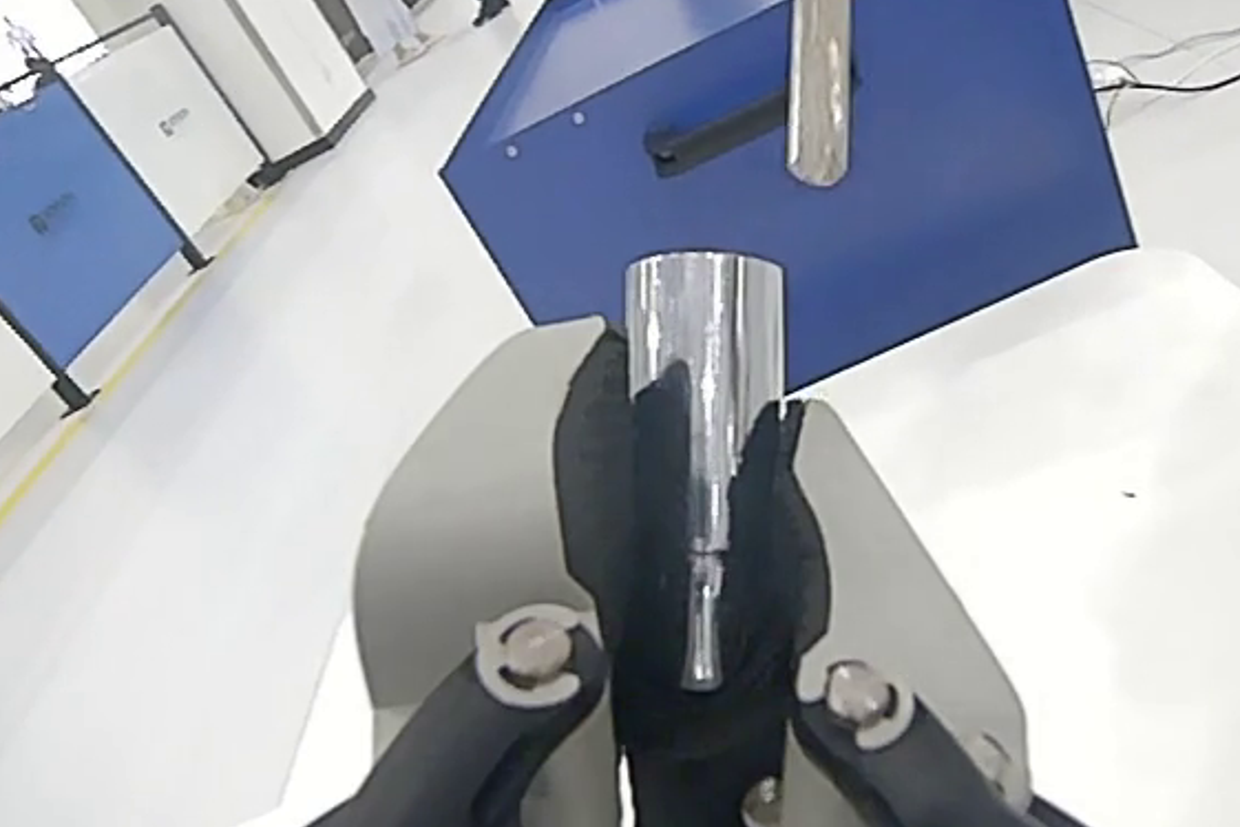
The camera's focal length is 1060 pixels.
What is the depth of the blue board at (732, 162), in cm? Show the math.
Real size ≈ 40.5 cm
Edges: (478, 233), (1083, 66)
Size in pixels = sqrt((1083 - 478)^2 + (233 - 66)^2) = 628 px
Distance = focal length * real size / size in pixels = 1060 * 40.5 / 628 = 68.4 cm
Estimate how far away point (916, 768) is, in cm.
8.3
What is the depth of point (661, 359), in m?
0.125
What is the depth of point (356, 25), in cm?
733.4
